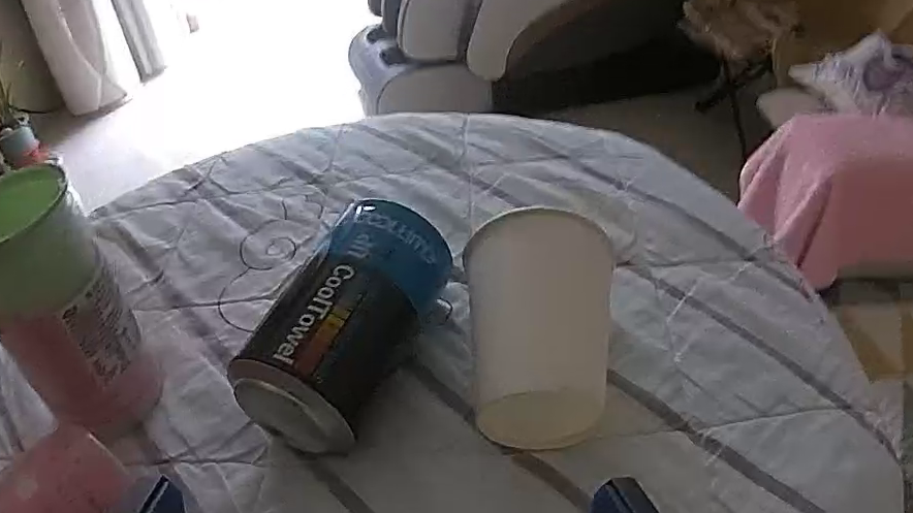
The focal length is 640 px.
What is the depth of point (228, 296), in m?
0.364
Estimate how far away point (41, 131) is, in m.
2.392
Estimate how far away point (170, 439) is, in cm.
29.9
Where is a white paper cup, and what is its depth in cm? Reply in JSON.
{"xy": [541, 264], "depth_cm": 26.1}
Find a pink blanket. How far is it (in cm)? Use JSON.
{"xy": [846, 190], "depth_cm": 60.4}
